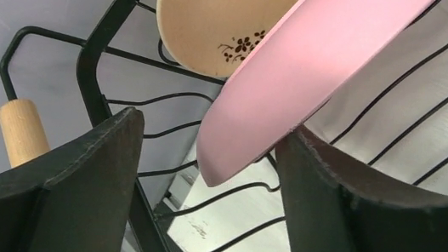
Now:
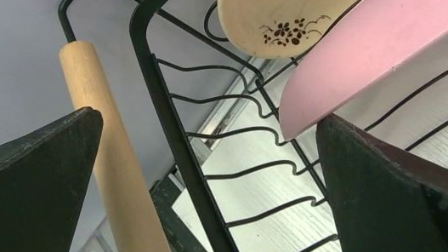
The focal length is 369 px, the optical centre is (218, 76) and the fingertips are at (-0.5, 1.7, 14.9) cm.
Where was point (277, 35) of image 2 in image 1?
[239, 51]
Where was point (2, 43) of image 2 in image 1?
out of view
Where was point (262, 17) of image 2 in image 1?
[216, 37]
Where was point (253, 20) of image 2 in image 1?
[207, 41]
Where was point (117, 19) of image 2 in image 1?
[64, 65]
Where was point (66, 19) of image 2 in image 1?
[8, 76]
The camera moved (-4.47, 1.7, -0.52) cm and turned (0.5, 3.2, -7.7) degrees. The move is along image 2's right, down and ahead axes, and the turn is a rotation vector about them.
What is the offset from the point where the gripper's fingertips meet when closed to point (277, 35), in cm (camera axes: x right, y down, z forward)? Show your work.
Match in image 1: (239, 51)
Lens distortion: small
Corrected for the turn = (239, 51) rotated by (-0.5, -3.2, 7.7) degrees = (221, 56)
Parallax in x = 221 - 277 = -56 px
Pixels from centre = 221 - 218 = 3 px
Depth = (focal length × move right - pixels from centre × move ahead) / parallax = (369 × (-4.47) - 3 × (-0.52)) / (-56) = (-1649.43 - (-1.56)) / (-56) = -1647.87 / (-56) = 29.4 cm
Right of the camera = (x - centre x) × depth / focal length = (277 - 218) × 29.4 / 369 = 4.7 cm
Down from the camera = (y - centre y) × depth / focal length = (35 - 76) × 29.4 / 369 = -3.3 cm
Offset = (right, down, depth) - fingertips = (4.7, -3.3, 29.4) - (-0.5, 1.7, 14.9) = (5.2, -5.0, 14.5) cm
Between the fingers? no
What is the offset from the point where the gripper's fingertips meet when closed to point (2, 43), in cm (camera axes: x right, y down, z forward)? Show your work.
Match in image 1: out of view, so can't triangulate
Depth ≈ 19.7 cm
Right of the camera ≈ -11.7 cm
Down from the camera ≈ -1.7 cm
Offset = (right, down, depth) - fingertips = (-11.7, -1.7, 19.7) - (-0.5, 1.7, 14.9) = (-11.2, -3.4, 4.8) cm
Between the fingers? no
